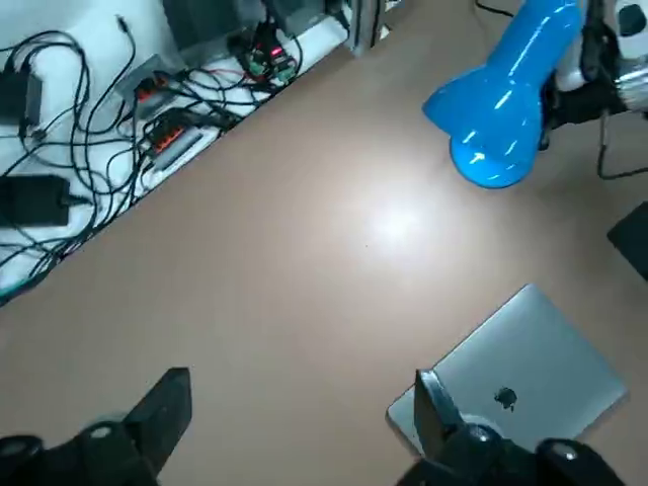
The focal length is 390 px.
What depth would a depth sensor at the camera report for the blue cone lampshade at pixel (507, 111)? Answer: 32.8 cm.
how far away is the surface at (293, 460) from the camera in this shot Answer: The surface at (293, 460) sits about 59.9 cm away.
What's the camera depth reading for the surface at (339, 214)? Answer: The camera is 64.0 cm from the surface at (339, 214).
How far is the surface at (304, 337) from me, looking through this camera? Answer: 62.0 cm from the camera.
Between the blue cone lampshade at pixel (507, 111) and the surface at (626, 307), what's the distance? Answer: The distance is about 46.5 cm.
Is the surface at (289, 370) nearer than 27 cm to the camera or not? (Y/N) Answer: N
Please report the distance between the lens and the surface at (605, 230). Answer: It's 61.9 cm away.
